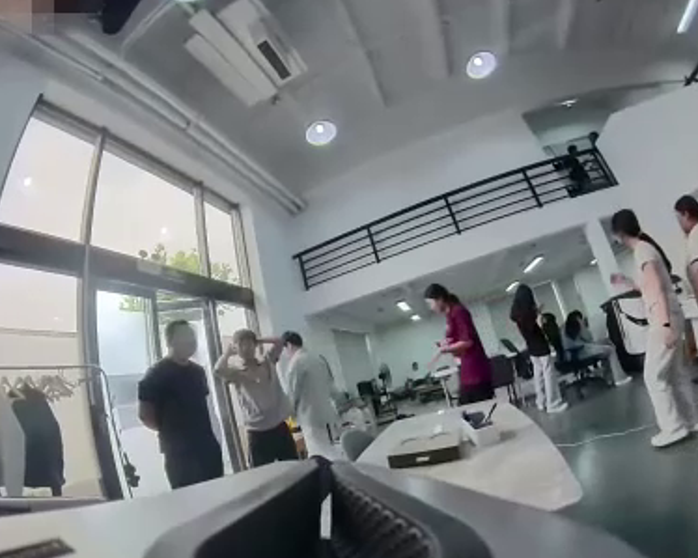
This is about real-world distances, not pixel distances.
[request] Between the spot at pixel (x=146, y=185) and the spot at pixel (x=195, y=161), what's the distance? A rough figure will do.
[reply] It's about 84cm.
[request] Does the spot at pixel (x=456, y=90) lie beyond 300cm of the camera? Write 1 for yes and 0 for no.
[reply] 1
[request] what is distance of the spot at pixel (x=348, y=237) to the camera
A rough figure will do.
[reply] Approximately 567cm.
